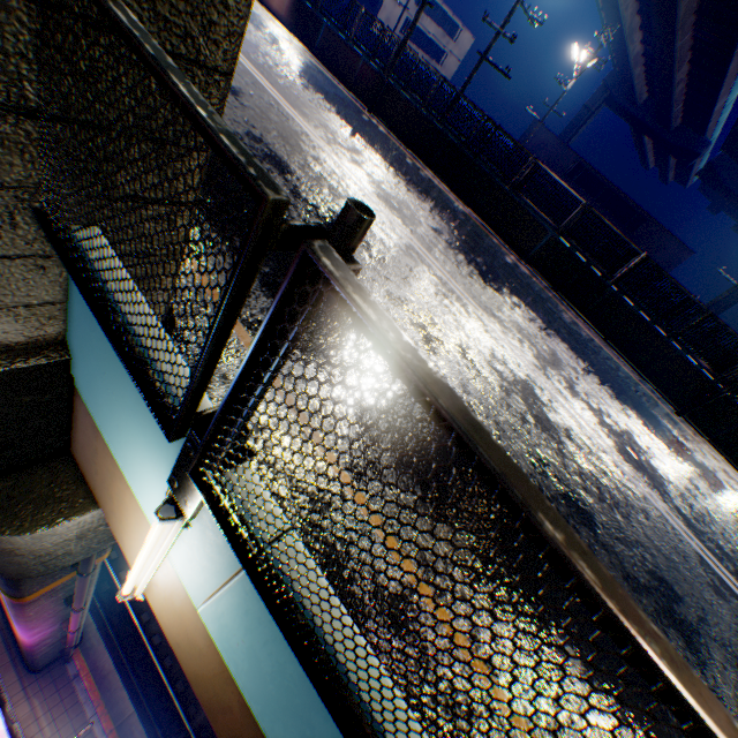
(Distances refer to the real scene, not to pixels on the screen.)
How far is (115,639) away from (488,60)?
2781 cm

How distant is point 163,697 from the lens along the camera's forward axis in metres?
14.4

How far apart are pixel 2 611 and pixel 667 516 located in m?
20.2

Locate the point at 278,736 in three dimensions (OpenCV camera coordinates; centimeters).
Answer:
(-51, 206, 207)

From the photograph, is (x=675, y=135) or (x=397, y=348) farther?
(x=675, y=135)

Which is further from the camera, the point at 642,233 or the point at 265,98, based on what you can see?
the point at 642,233

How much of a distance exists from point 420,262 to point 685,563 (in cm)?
739

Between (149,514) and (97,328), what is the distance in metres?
1.28

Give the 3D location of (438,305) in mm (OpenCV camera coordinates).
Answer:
(1405, -1289, 7430)

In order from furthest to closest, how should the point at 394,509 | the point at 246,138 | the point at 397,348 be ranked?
the point at 246,138 → the point at 394,509 → the point at 397,348

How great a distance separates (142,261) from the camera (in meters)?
2.55

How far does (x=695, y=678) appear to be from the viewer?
60 centimetres

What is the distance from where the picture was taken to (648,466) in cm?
805

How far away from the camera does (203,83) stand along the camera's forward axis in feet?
6.34

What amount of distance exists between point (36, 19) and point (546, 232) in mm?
14593

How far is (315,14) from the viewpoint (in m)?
16.7

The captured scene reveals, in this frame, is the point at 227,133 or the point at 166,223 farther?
the point at 166,223

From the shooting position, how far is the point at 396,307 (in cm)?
642

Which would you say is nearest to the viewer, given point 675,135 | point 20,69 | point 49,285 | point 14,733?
point 20,69

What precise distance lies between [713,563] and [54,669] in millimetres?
19370

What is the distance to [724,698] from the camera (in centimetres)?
465

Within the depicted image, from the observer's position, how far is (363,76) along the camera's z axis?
16.0 metres

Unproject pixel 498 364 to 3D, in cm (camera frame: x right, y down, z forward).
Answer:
(253, -8, 718)
